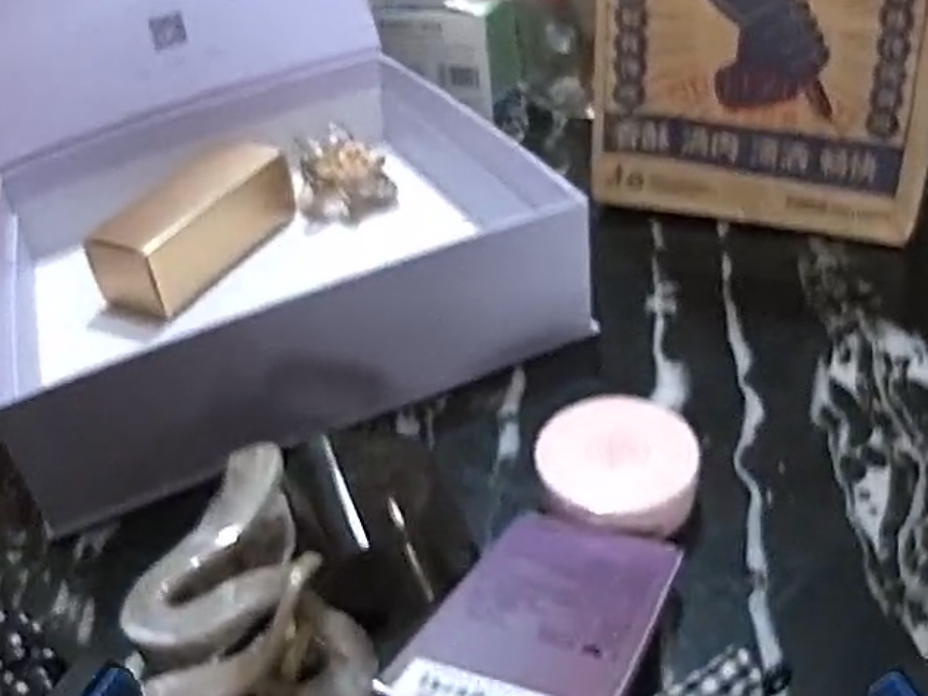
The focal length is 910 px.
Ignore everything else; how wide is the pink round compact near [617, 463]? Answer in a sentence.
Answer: That'd be about 5.0 centimeters.
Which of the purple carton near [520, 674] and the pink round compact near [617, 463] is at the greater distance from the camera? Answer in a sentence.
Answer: The pink round compact sits farther back.
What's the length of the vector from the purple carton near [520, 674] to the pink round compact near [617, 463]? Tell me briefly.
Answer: 8.8 centimeters or so.
